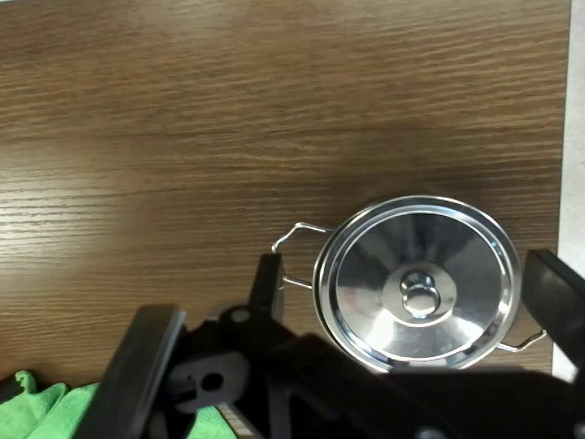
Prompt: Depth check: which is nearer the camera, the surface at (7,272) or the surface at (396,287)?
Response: surface at (396,287)

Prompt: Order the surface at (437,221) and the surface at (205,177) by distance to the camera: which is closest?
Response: surface at (437,221)

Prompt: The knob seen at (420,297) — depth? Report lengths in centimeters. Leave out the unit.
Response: 23

